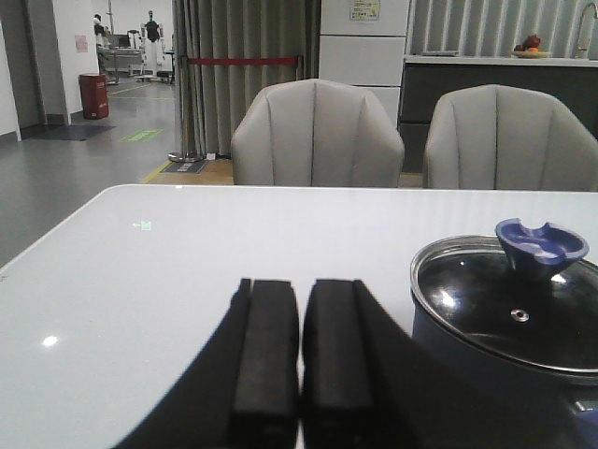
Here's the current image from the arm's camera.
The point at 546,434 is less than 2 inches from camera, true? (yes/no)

no

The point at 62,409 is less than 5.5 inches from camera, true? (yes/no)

no

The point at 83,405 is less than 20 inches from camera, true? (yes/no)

yes

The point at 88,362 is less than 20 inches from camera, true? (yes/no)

yes

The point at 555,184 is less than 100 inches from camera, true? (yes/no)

yes

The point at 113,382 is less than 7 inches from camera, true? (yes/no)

no

